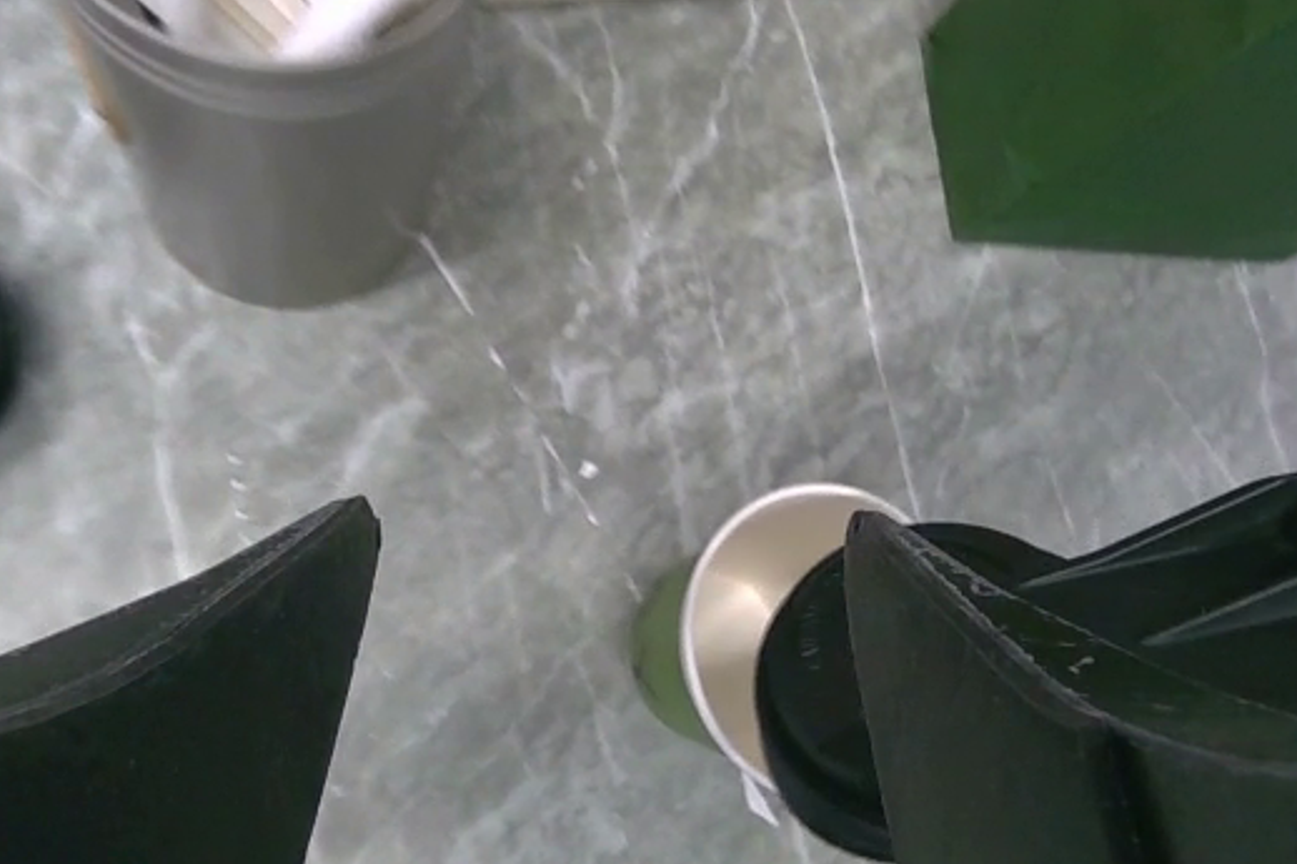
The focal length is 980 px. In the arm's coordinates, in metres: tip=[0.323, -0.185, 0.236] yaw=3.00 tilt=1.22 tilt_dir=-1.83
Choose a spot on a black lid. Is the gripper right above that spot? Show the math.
Black lid: at (807, 692)
Spot straight below the gripper: (448, 644)
Gap right in the picture ≈ 0.074 m
Gap up in the picture ≈ -0.019 m
Picture right, in the arm's axes = (cos(yaw), sin(yaw)) = (cos(3.00), sin(3.00)) = (-0.990, 0.141)
Picture up, in the arm's axes = (-sin(yaw), cos(yaw)) = (-0.141, -0.990)
Move = gap right · picture right + gap up · picture up = 0.074 · (-0.990, 0.141) + (-0.019) · (-0.141, -0.990) = (-0.071, 0.029) m
Goal = tip + move = (0.323, -0.185) + (-0.071, 0.029) = (0.252, -0.156) m
Distance to move = √((-0.071)² + 0.029²) = 0.077 m
Lined up (within 0.02 m)? 0.077 ≥ 0.02, so no
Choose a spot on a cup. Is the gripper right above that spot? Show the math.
Cup: at (284, 174)
Spot straight below the gripper: (448, 644)
Gap right in the picture ≈ -0.066 m
Gap up in the picture ≈ 0.116 m
Picture right, in the arm's axes = (cos(yaw), sin(yaw)) = (cos(3.00), sin(3.00)) = (-0.990, 0.141)
Picture up, in the arm's axes = (-sin(yaw), cos(yaw)) = (-0.141, -0.990)
Move = gap right · picture right + gap up · picture up = -0.066 · (-0.990, 0.141) + 0.116 · (-0.141, -0.990) = (0.049, -0.124) m
Goal = tip + move = (0.323, -0.185) + (0.049, -0.124) = (0.372, -0.309) m
Distance to move = √(0.049² + (-0.124)²) = 0.133 m
Lined up (within 0.02 m)? 0.133 ≥ 0.02, so no
